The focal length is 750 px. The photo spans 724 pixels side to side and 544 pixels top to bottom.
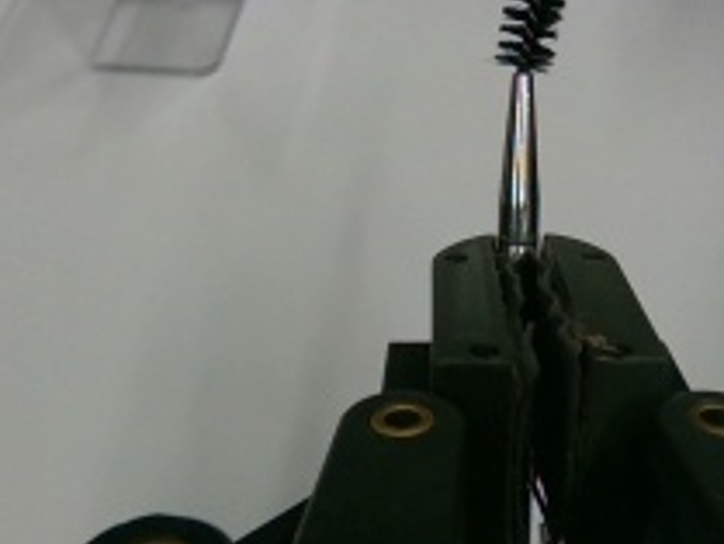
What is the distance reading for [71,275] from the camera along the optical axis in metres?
0.288

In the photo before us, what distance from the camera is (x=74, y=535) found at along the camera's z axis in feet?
0.791

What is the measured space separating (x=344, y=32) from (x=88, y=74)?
111mm

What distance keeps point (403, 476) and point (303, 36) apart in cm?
29.1

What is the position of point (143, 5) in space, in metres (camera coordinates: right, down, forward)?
(-0.090, -0.111, 0.326)

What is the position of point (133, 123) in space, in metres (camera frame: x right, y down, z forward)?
(-0.092, -0.061, 0.319)

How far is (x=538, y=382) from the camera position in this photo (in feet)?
0.277

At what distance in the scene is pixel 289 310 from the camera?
26.5 centimetres

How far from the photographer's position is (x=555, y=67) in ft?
0.975

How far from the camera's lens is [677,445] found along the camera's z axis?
65mm

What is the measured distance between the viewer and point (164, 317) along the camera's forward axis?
0.273m

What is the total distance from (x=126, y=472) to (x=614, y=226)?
18.3cm

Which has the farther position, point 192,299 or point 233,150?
point 233,150

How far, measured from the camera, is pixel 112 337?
27.2 centimetres

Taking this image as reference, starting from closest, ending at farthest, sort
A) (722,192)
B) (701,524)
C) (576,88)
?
(701,524), (722,192), (576,88)

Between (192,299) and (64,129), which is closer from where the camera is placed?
(192,299)

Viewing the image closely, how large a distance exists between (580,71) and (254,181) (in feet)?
0.446

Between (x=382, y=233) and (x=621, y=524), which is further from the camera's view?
(x=382, y=233)

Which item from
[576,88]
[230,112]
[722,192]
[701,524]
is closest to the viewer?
[701,524]

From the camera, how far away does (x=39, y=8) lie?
14.20 inches

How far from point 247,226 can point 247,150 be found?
36 mm

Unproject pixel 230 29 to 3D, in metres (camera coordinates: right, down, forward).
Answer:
(-0.056, -0.105, 0.334)

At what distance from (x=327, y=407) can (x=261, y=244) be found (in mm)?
68
